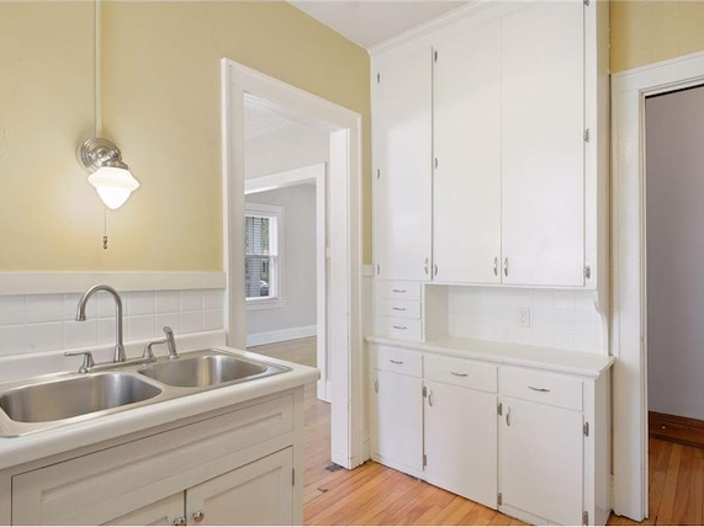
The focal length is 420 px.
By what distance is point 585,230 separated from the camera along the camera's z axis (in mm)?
2007

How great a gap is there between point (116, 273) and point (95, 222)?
21 centimetres

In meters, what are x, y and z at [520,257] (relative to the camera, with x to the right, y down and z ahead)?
(0.88, -0.03, 2.20)

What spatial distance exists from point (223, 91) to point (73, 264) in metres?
1.00

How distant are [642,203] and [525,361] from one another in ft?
3.24

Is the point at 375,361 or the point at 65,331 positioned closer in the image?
the point at 65,331

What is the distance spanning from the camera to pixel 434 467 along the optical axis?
2434 millimetres

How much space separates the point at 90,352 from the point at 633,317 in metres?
2.41

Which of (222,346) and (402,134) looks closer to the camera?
(222,346)

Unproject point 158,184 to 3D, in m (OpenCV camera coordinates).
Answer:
(-0.81, -0.33, 1.76)

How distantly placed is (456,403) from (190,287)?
5.02 ft

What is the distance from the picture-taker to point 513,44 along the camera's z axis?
2.22m

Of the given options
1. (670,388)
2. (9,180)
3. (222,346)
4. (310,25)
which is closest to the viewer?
(9,180)

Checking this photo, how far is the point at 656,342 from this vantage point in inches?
132

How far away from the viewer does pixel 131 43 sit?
1.68 m

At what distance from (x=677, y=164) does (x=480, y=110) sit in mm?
1988

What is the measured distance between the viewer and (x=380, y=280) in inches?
110

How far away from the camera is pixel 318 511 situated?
2.19 m

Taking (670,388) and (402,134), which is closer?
(402,134)

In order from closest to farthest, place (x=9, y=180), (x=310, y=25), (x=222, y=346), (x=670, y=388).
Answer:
(x=9, y=180) → (x=222, y=346) → (x=310, y=25) → (x=670, y=388)

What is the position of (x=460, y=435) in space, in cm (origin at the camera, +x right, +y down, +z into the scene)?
(60, 94, 233)

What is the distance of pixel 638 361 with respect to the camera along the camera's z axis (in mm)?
2112

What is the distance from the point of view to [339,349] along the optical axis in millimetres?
2732
